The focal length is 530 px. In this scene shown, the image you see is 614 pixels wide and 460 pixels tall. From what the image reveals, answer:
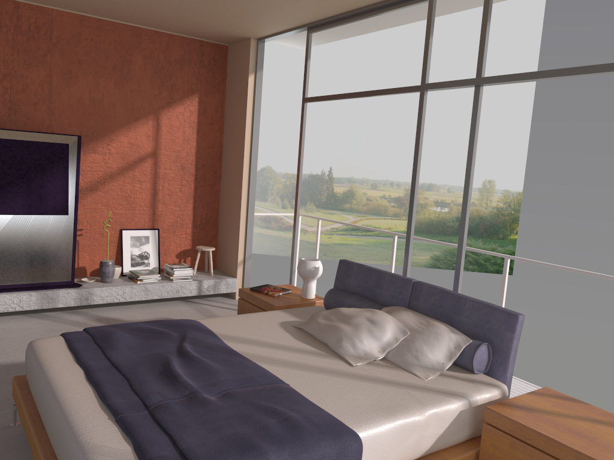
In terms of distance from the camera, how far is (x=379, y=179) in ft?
75.7

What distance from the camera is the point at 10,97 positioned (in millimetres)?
5418

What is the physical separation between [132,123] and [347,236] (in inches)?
699

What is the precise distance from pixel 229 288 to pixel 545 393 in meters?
4.27

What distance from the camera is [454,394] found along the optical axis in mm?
2808

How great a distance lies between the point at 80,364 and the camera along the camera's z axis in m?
2.82

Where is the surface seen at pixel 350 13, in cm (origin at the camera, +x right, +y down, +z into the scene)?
(40, -200, 491)

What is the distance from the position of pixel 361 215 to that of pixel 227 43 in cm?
1707

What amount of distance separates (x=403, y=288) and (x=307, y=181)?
1964 centimetres

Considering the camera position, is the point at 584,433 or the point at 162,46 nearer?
the point at 584,433

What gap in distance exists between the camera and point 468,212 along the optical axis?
12.9 ft

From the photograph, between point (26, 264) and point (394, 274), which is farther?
point (26, 264)

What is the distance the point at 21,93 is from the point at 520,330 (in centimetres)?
520

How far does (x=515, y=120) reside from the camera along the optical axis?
2235 cm

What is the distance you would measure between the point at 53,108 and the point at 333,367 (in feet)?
14.4

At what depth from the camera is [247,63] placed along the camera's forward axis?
6.31 m

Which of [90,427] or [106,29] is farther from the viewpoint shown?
[106,29]

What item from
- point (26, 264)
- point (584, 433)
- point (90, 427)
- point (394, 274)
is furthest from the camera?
point (26, 264)

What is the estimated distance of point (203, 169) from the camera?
22.1 ft

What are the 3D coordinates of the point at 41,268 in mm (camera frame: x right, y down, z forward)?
(-2679, 390, 5368)

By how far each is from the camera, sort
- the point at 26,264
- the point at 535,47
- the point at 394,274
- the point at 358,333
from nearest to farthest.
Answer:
the point at 358,333, the point at 394,274, the point at 26,264, the point at 535,47

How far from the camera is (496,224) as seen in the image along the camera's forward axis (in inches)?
901

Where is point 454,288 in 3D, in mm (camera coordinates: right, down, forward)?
(1120, 448, 4030)
